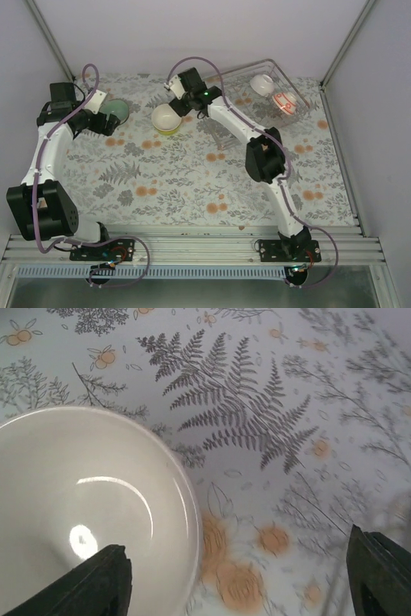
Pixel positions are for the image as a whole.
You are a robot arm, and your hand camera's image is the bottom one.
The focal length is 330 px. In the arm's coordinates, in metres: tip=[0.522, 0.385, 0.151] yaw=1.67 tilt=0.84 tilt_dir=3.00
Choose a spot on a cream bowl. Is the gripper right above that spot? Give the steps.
Cream bowl: at (52, 512)
Where the gripper would land: (190, 567)
Offset right in the picture ≈ -0.084 m
Offset up in the picture ≈ 0.028 m
Picture right, in the arm's axes = (cos(yaw), sin(yaw)) = (cos(1.67), sin(1.67)) = (-0.099, 0.995)
Picture up, in the arm's axes = (-sin(yaw), cos(yaw)) = (-0.995, -0.099)
Move = offset right × picture right + offset up × picture up = -0.084 × (-0.099, 0.995) + 0.028 × (-0.995, -0.099) = (-0.020, -0.086) m
New position = tip + move = (0.522, 0.385) + (-0.020, -0.086) = (0.502, 0.299) m
Distance to move = √((-0.020)² + (-0.086)²) = 0.088 m
Lined up (within 0.02 m)? 0.088 ≥ 0.02, so no
